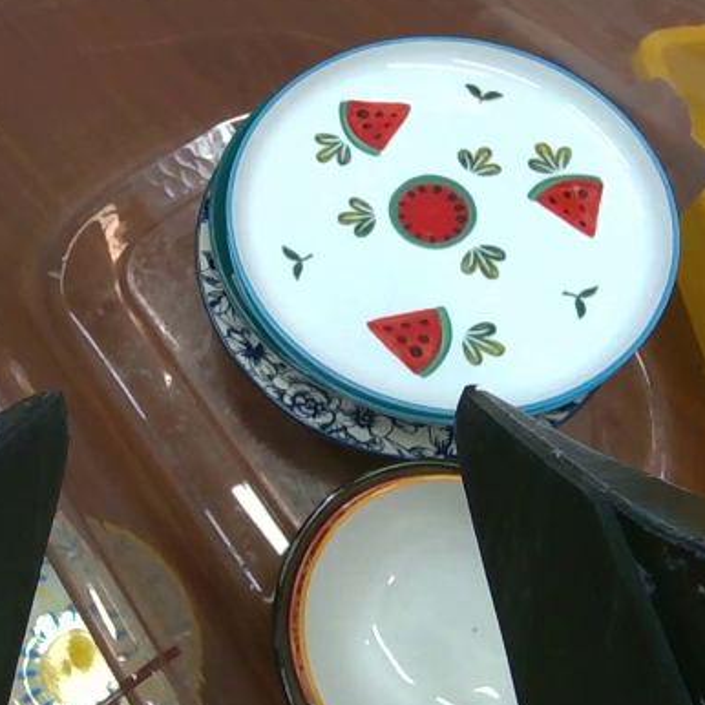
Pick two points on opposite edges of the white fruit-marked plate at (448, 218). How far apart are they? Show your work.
Physical span ≈ 20.4 cm
Edges: (232, 254), (673, 201)
Span in the image = √((673 - 232)² + (254 - 201)²) = 444 px
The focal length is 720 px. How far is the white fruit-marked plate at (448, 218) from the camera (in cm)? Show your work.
Depth = focal length · physical span / span in the image = 720 · 20.4 / 444 = 33.1 cm
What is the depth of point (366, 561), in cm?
28.3
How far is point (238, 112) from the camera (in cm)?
44.7
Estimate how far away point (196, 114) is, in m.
0.448
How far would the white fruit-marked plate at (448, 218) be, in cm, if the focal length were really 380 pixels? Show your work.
Depth = focal length · physical span / span in the image = 380 · 20.4 / 444 = 17.5 cm
